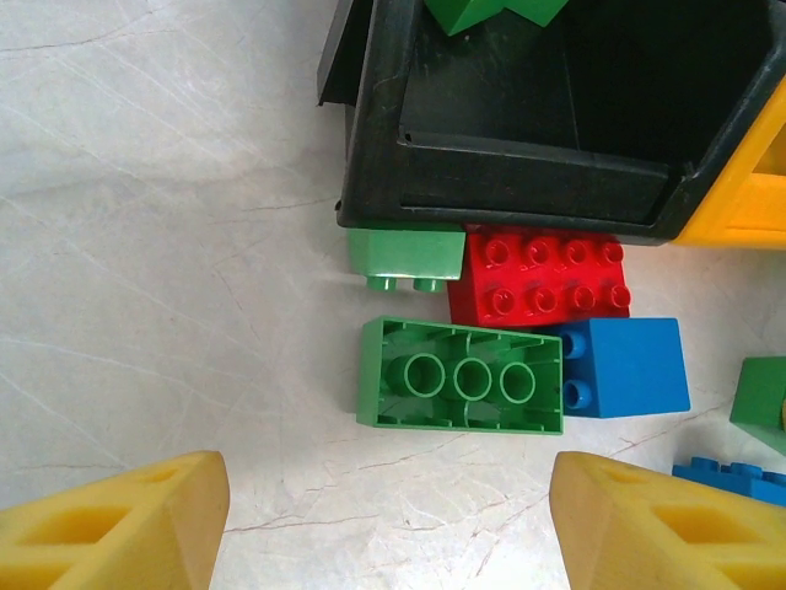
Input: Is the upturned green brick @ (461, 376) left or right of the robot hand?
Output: right
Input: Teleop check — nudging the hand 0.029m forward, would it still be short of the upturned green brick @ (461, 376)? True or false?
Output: true
